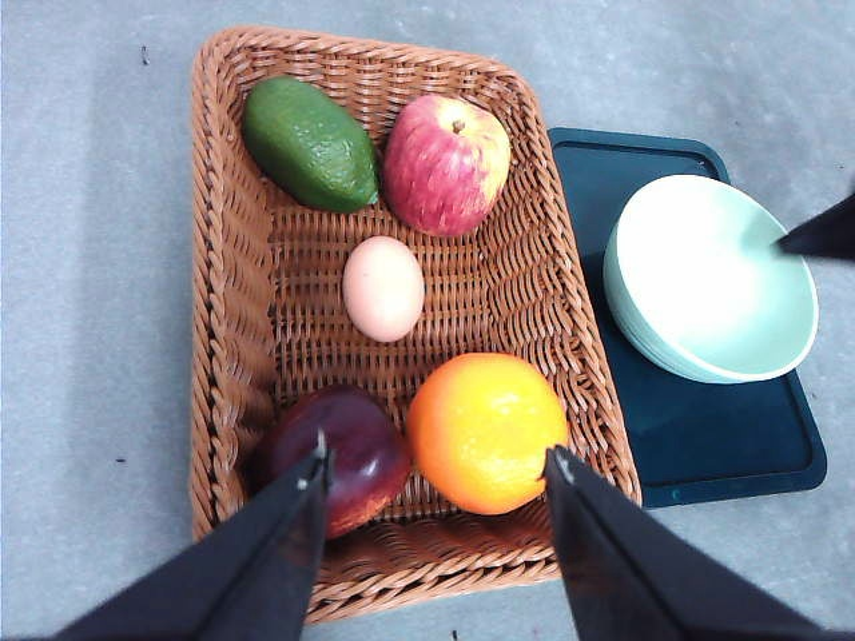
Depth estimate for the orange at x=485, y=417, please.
About 27.6 cm
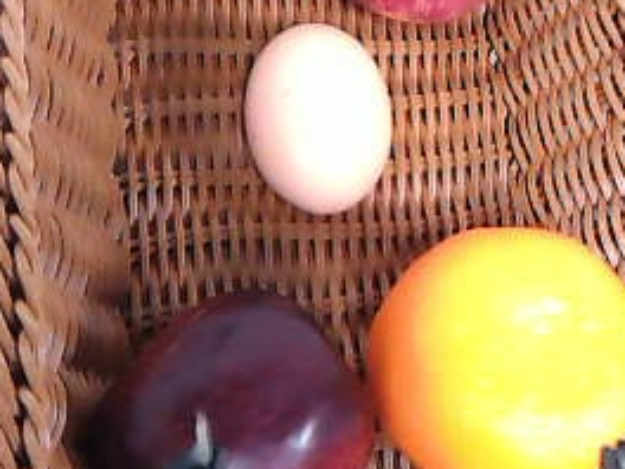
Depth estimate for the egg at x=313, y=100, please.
About 30.7 cm
